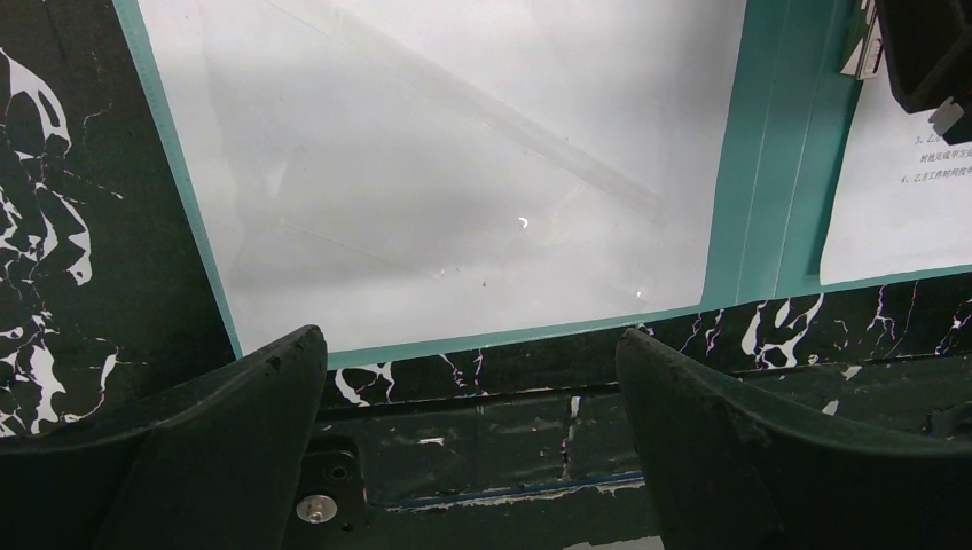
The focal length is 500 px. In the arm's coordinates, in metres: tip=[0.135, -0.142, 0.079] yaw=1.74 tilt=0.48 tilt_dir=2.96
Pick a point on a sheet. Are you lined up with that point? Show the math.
Sheet: at (451, 151)
Where the gripper would land: (443, 259)
Error right in the picture ≈ 0.005 m
Error up in the picture ≈ 0.045 m
Picture right, in the arm's axes = (cos(yaw), sin(yaw)) = (cos(1.74), sin(1.74)) = (-0.168, 0.986)
Picture up, in the arm's axes = (-sin(yaw), cos(yaw)) = (-0.986, -0.168)
Move = error right × picture right + error up × picture up = 0.005 × (-0.168, 0.986) + 0.045 × (-0.986, -0.168) = (-0.045, -0.003) m
Goal = tip + move = (0.135, -0.142) + (-0.045, -0.003) = (0.090, -0.145) m
Length of the move = √((-0.045)² + (-0.003)²) = 0.045 m
Lined up (within 0.02 m)? 0.045 ≥ 0.02, so no
